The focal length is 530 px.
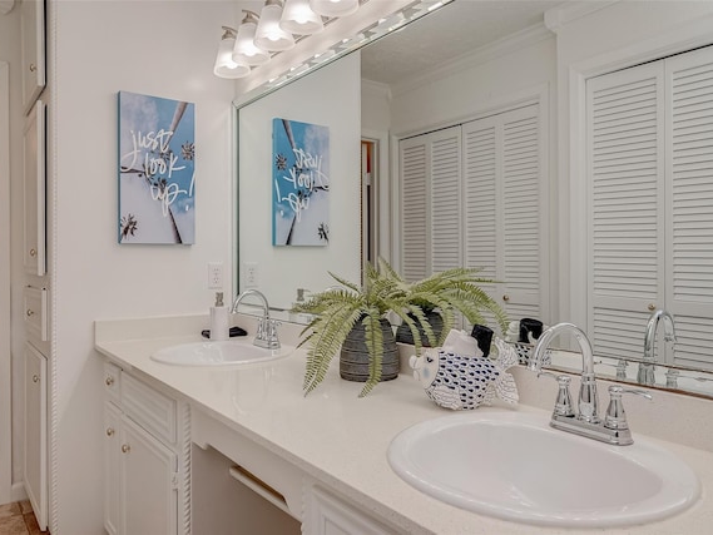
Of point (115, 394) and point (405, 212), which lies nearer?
point (405, 212)

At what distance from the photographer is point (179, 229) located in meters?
2.20

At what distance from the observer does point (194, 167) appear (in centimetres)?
224

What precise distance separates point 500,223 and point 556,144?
22cm

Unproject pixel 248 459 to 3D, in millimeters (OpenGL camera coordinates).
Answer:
(-229, -408, -1137)

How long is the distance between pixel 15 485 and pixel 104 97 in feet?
6.07

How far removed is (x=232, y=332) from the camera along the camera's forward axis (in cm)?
217

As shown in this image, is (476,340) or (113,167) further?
(113,167)

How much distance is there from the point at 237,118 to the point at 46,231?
2.93 ft

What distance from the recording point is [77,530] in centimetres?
202

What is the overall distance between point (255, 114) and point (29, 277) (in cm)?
121

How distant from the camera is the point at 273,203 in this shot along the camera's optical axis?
219 centimetres

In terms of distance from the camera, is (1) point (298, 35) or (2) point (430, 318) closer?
(2) point (430, 318)

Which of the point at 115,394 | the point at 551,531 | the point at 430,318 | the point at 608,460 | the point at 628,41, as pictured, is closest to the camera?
the point at 551,531

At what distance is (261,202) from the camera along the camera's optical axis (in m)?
2.24

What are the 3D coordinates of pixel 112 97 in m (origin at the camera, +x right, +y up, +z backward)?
(-0.94, 0.66, -2.07)

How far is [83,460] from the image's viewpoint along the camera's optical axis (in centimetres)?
203

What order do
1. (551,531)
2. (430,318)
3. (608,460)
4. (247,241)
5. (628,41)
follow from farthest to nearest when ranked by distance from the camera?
1. (247,241)
2. (430,318)
3. (628,41)
4. (608,460)
5. (551,531)

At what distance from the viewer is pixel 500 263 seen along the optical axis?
50.8 inches

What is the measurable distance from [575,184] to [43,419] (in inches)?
80.6

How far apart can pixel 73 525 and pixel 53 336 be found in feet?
2.37

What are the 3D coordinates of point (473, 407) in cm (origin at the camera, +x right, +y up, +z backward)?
(24, -29, -112)

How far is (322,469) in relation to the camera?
832 millimetres
